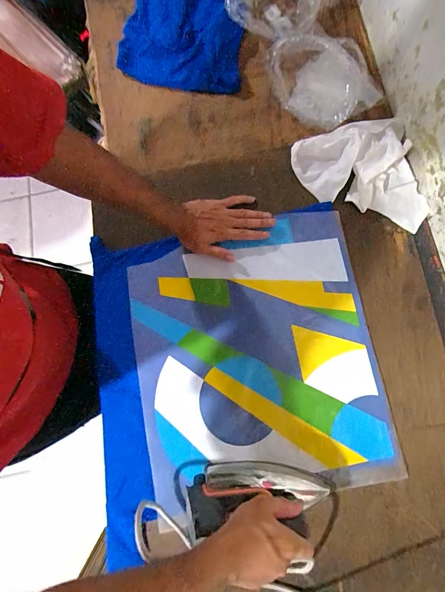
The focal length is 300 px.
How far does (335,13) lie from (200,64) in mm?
308

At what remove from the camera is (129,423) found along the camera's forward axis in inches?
21.63

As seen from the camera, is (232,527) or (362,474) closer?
(232,527)

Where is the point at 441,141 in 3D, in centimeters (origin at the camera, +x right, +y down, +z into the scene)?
(38.3, -27.2, 47.0)

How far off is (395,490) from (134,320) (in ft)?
1.721

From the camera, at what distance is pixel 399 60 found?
51.0 cm

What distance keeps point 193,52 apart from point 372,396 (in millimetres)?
756

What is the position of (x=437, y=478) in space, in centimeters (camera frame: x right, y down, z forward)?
(36.0, 30.1, 50.6)

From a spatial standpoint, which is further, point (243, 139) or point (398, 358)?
point (243, 139)

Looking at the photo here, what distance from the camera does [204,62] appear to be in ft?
1.911

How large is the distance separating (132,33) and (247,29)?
0.252 meters

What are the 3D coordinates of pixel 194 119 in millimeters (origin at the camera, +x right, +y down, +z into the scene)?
(-58, -382, 610)

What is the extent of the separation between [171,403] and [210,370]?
8.4 cm

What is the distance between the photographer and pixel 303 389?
0.532m

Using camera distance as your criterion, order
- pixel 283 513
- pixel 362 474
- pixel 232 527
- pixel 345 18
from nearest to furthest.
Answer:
pixel 232 527, pixel 283 513, pixel 362 474, pixel 345 18

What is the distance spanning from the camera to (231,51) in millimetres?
584

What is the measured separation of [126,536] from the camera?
1.707 ft

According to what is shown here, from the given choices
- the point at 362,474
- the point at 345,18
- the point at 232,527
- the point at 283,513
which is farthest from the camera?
the point at 345,18

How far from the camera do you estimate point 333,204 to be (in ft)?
1.824

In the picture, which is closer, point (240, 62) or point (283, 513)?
point (283, 513)

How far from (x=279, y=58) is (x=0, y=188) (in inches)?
56.45

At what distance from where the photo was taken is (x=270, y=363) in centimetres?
54.1

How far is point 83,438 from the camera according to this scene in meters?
1.409
